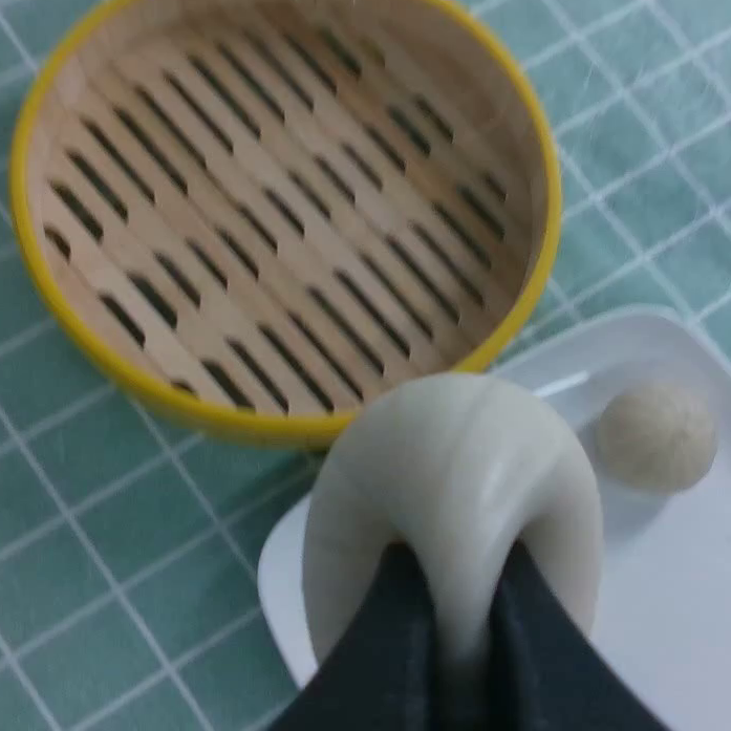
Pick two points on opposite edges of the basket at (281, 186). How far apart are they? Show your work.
Actual span ~ 21.8 cm
Edge pixels: (13, 211), (560, 211)
Apparent span = 560 - 13 = 547 px
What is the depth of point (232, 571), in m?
0.406
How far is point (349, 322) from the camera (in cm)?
41.3
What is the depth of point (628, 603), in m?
0.422
